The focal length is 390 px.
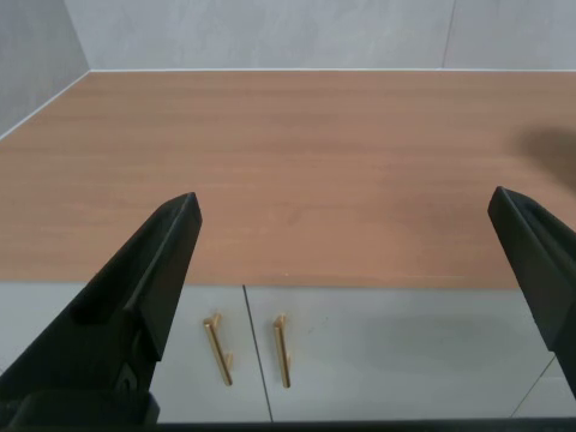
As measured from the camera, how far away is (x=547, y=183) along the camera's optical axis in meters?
0.516

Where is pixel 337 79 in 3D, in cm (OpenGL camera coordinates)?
(10.9, 29.5, -84.1)

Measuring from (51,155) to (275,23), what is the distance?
50.4 centimetres

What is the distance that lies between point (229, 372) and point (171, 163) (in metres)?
0.316

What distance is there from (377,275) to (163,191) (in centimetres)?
31.1

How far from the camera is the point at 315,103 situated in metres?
0.745

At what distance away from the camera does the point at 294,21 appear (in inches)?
32.46

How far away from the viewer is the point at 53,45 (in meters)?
0.809

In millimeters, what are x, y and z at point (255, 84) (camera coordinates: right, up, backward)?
(-67, 276, -830)

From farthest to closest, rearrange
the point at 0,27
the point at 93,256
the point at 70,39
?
the point at 70,39 > the point at 0,27 > the point at 93,256

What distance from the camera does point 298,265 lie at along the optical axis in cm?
42.3

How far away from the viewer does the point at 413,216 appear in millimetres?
474

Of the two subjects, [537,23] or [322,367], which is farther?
[537,23]

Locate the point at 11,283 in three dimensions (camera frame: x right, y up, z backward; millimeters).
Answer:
(-307, -76, -452)

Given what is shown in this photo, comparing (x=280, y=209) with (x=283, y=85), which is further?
(x=283, y=85)

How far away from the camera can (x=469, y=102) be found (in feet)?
2.406

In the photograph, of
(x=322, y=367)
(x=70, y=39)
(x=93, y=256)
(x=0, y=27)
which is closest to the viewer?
(x=93, y=256)

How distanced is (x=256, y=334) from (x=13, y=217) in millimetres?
345

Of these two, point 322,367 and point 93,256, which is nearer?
point 93,256

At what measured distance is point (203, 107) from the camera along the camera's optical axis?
75.2cm

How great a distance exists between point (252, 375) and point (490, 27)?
0.830 m

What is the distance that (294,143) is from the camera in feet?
2.060

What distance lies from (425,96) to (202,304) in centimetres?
58.6
